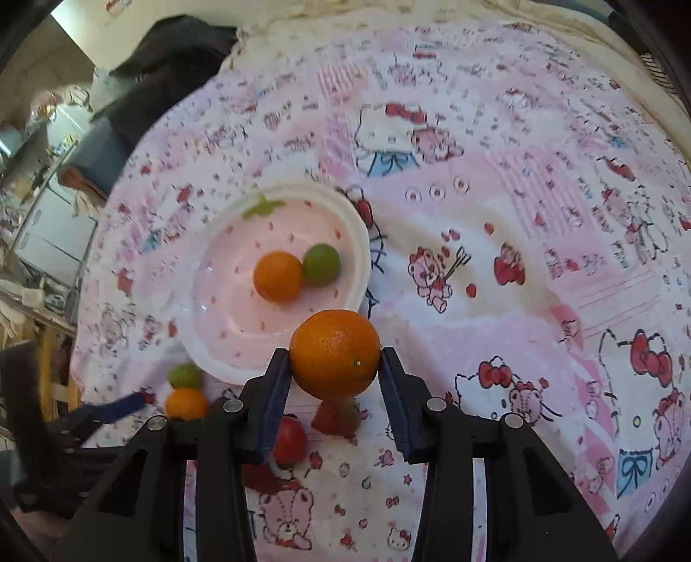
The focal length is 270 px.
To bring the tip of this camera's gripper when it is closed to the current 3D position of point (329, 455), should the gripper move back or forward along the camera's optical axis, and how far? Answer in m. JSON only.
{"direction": "forward", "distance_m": 0.030}

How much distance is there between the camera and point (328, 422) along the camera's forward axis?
0.16 m

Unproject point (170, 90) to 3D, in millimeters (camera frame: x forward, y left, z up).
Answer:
(573, 544, 652)

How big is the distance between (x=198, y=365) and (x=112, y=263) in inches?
10.59

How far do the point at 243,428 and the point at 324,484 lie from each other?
4.88 inches

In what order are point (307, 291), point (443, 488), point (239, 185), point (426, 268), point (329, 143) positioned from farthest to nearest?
point (239, 185) > point (329, 143) > point (307, 291) > point (426, 268) > point (443, 488)

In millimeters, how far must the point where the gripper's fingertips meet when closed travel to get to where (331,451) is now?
84

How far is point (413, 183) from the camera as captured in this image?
214 mm

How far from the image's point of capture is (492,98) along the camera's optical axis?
0.747 ft

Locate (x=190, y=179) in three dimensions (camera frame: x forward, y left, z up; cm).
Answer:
(34.3, 22.1, 16.6)

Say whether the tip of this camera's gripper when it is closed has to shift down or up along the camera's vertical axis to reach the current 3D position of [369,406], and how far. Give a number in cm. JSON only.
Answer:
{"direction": "down", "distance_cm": 4.6}

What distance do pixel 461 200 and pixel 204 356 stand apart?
0.25 meters

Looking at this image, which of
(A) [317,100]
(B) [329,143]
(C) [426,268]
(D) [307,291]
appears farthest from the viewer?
(A) [317,100]

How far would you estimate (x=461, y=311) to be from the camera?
0.17 metres

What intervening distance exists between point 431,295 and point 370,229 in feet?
0.25

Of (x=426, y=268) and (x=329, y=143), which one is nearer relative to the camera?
(x=426, y=268)

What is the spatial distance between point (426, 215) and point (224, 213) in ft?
0.68

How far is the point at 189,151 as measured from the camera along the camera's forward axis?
0.38 meters

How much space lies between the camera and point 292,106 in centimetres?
34.7

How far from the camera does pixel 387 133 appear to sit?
9.91 inches

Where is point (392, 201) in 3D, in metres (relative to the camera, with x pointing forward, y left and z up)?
(0.212, -0.049, 0.072)

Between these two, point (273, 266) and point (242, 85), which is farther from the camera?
point (242, 85)

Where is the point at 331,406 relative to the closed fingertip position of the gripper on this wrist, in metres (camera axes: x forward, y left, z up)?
(0.030, 0.003, -0.040)

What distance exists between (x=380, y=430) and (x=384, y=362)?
86 mm

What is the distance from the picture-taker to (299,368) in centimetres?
10.8

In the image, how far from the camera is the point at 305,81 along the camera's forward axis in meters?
0.37

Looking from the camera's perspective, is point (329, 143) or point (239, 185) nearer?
point (329, 143)
